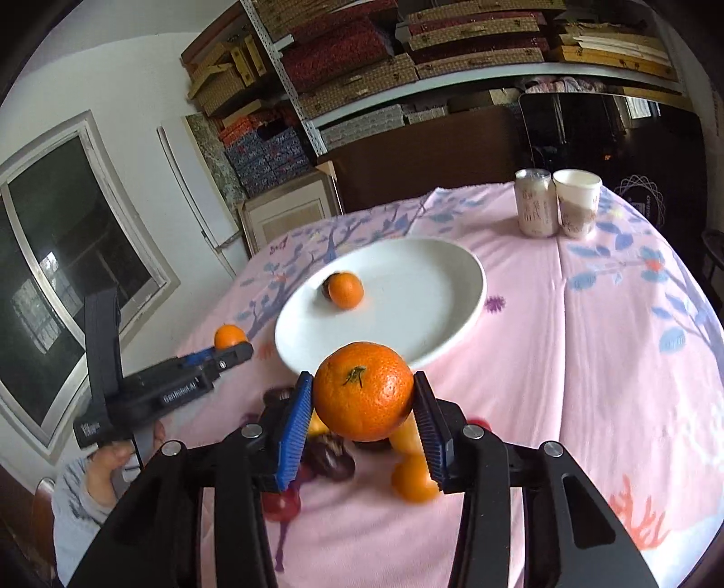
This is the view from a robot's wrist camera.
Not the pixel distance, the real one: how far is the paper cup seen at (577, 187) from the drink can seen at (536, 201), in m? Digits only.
0.065
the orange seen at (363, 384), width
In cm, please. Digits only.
4.0
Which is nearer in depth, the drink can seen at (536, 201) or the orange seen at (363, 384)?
orange
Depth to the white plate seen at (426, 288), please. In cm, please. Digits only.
33.9
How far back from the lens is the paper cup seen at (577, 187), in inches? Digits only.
9.7
